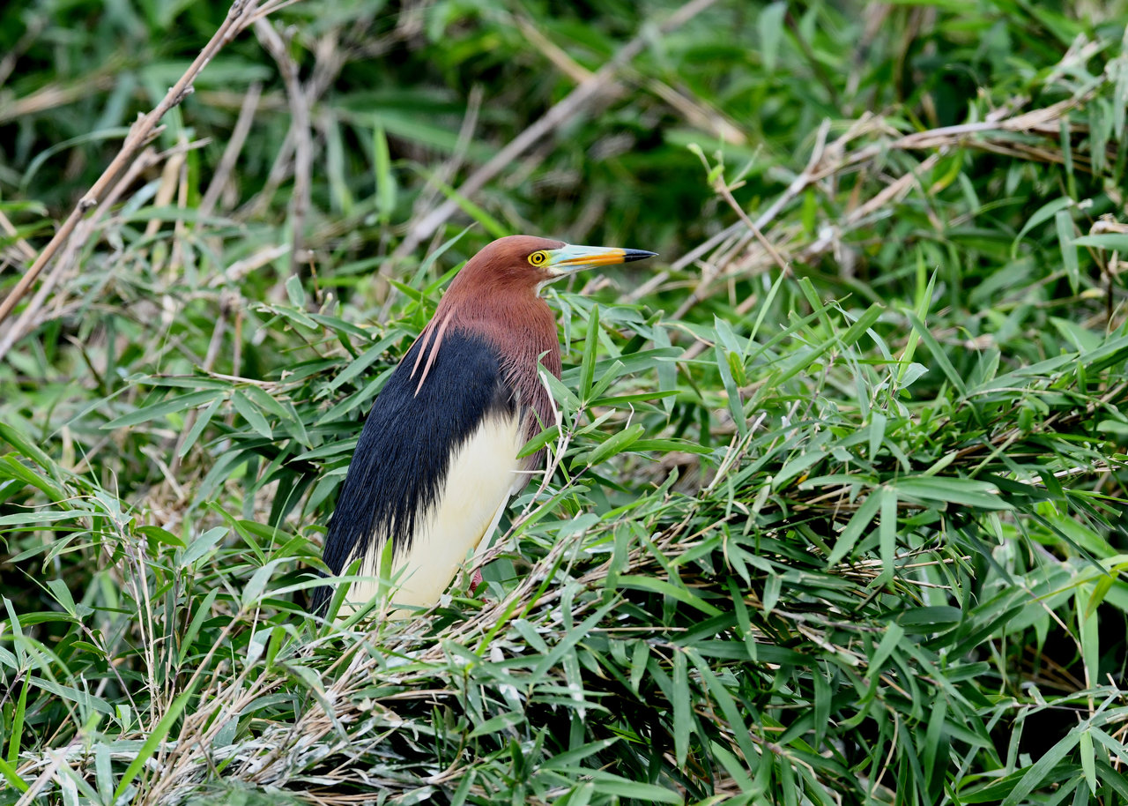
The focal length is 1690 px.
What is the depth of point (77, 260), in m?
1.18
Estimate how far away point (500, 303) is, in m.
0.99
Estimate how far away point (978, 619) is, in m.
0.82
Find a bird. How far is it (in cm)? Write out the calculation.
Pixel: (456, 424)
Opposite edges: (351, 611), (551, 242)
Apparent size = √((551 − 351)² + (611 − 242)²) = 420 px
True size ≈ 24.0 cm
Depth = focal length × true size ÷ apparent size = 1690 × 24.0 ÷ 420 = 96.6 cm
